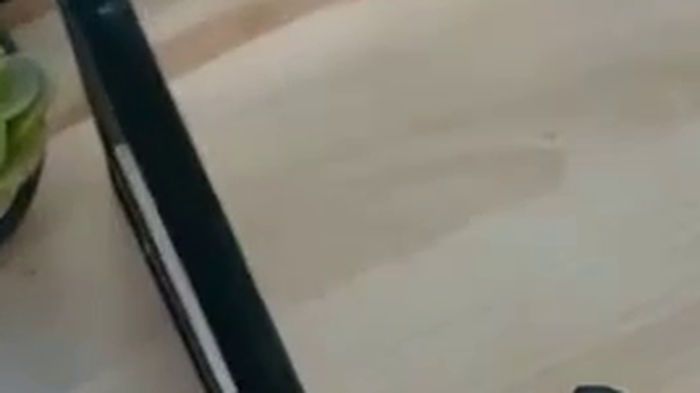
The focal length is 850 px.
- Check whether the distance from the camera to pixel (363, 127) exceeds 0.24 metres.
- Yes.
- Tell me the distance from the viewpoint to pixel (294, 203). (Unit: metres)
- About 0.290 metres.
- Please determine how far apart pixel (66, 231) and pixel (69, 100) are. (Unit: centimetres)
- About 5.1 centimetres.
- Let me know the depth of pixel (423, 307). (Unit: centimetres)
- About 29.2 centimetres.
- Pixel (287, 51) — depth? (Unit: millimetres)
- About 301 millimetres.
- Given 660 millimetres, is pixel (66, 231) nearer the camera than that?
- Yes.
